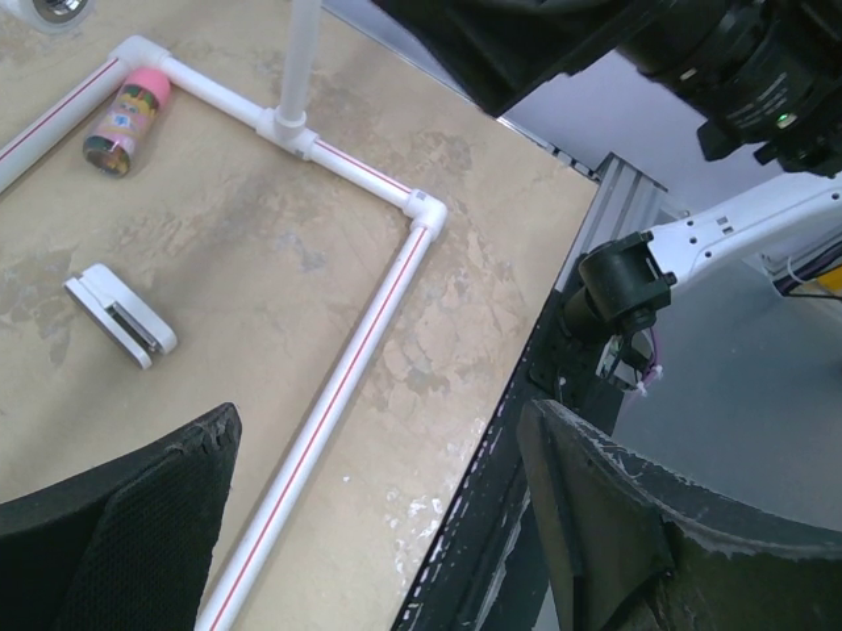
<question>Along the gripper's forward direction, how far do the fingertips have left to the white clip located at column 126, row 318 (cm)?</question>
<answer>25.5 cm</answer>
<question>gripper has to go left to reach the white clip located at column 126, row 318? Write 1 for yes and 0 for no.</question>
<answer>1</answer>
